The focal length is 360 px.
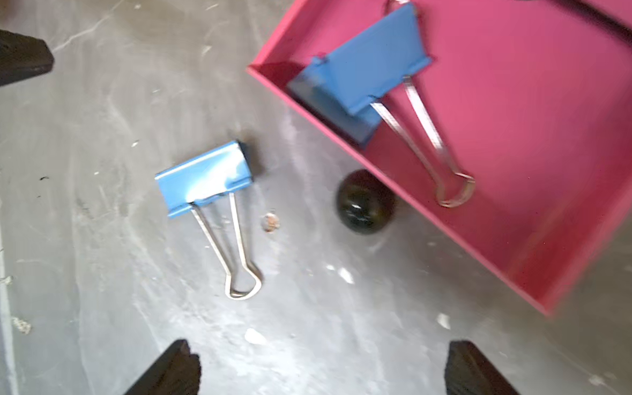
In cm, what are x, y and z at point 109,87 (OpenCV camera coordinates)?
(-13.6, -6.8, 23.1)

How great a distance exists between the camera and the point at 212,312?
0.213m

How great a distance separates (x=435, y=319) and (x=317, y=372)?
0.067m

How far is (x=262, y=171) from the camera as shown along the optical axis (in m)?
0.214

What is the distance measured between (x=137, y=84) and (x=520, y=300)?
0.252 meters

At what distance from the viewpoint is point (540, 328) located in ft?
0.624

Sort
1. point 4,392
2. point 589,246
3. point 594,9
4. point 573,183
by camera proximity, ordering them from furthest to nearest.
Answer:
point 4,392, point 573,183, point 589,246, point 594,9

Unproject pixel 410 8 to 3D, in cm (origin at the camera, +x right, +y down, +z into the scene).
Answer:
(4.8, -8.9, 17.4)

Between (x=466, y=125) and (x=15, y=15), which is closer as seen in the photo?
(x=466, y=125)

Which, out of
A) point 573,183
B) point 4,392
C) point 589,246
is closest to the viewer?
point 589,246

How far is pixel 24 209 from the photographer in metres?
0.233

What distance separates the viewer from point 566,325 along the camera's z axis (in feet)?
0.619

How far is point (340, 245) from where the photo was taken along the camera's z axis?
0.206 metres

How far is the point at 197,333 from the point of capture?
213 mm

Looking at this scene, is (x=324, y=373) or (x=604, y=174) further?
(x=324, y=373)

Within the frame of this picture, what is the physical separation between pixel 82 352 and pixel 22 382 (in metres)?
0.041

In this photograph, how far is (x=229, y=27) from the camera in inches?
8.75

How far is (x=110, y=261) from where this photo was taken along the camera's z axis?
22.3 cm

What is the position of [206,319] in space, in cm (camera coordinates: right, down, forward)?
(-6.2, 6.3, 21.3)

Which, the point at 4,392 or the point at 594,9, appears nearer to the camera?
the point at 594,9

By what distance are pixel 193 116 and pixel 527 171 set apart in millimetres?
192

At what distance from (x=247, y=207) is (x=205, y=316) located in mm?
61

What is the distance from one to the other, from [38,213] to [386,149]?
22.1 cm
